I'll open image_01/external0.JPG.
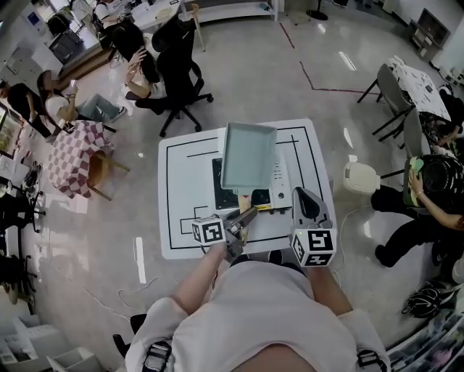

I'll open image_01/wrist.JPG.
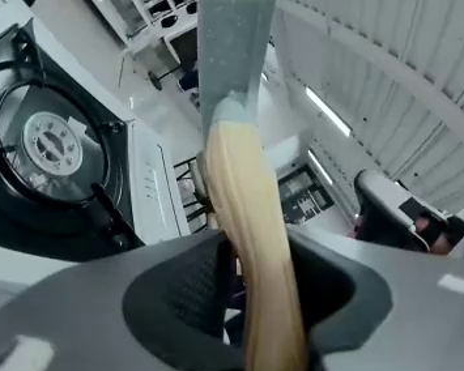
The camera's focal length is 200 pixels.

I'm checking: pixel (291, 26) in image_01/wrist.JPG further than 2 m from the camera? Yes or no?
Yes.
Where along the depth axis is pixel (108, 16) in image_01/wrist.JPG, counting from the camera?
2.05 m.
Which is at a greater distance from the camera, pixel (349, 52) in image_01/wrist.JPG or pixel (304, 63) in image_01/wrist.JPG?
Pixel (304, 63) in image_01/wrist.JPG.
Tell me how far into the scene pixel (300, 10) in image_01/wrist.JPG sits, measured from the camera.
2.33 m.
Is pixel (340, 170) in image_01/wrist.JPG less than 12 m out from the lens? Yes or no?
Yes.
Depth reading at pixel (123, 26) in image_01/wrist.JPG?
2.39 m.
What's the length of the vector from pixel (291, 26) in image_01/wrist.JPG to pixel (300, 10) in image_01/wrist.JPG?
0.90 m.
